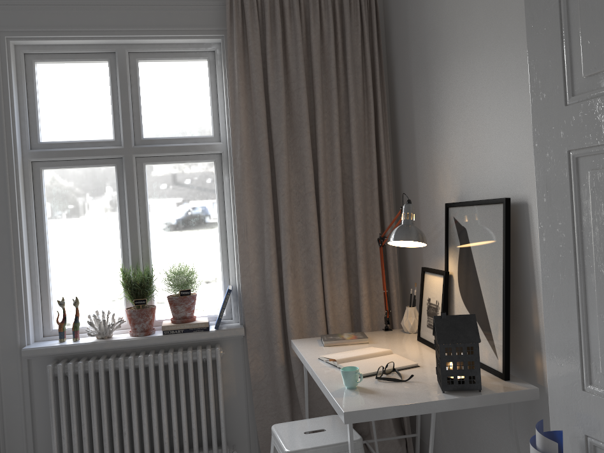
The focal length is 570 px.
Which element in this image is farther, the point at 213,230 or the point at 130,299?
the point at 213,230

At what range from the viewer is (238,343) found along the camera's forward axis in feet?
9.89

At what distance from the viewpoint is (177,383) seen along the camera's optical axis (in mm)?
2963

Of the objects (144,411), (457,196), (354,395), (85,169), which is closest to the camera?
(354,395)

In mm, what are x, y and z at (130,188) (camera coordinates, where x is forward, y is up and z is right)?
(2988, 202, -906)

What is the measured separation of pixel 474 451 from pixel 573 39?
1.72 meters

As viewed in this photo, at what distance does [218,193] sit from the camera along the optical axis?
122 inches

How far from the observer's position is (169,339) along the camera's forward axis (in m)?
2.87

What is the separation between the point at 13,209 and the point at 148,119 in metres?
0.82

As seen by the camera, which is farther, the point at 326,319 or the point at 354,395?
the point at 326,319

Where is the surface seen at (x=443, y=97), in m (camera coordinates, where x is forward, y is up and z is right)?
(2.45, 0.56, 0.61)

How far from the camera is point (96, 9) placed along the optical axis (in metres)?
2.87

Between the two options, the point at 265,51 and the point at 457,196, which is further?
the point at 265,51

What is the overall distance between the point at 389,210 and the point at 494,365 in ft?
3.89

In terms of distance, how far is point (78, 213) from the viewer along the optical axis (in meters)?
2.99

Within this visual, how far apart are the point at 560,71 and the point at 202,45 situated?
2.10m

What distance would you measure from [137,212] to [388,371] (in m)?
1.63

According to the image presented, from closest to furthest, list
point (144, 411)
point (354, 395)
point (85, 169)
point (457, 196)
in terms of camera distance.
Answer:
1. point (354, 395)
2. point (457, 196)
3. point (144, 411)
4. point (85, 169)

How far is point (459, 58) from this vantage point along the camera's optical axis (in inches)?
89.5

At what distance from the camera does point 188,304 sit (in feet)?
9.57

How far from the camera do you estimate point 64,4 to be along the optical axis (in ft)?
9.33

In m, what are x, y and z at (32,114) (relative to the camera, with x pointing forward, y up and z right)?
(2.93, 0.58, -1.39)

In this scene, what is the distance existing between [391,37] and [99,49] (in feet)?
5.08
